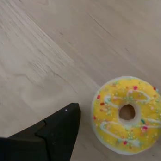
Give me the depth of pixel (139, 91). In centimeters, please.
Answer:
7.9cm
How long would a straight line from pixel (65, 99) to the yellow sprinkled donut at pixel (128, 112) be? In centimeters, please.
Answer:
4.3cm
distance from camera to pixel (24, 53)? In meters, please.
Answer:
0.114m
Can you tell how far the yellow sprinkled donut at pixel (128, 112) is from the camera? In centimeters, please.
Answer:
9.0cm
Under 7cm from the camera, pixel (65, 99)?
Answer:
No
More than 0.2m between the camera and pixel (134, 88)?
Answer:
No
